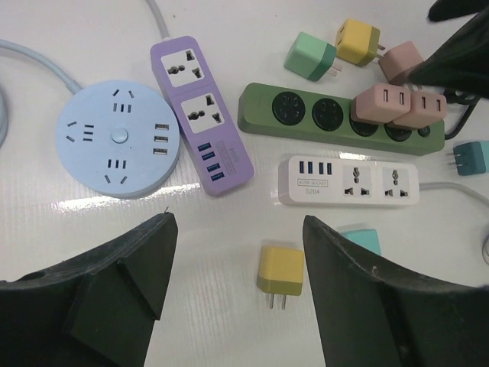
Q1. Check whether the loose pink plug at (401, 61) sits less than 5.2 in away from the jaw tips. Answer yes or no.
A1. No.

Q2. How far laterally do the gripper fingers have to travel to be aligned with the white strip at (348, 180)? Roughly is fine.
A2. Right by 4 in.

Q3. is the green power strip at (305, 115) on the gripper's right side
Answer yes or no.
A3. Yes.

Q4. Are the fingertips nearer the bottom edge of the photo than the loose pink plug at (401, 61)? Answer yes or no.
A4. Yes.

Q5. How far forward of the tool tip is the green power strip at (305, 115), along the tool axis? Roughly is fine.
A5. Approximately 7 in.

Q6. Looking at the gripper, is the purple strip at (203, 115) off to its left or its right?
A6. Left.

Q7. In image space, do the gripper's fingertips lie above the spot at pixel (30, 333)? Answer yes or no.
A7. Yes.

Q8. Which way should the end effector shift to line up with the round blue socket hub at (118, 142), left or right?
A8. Left.

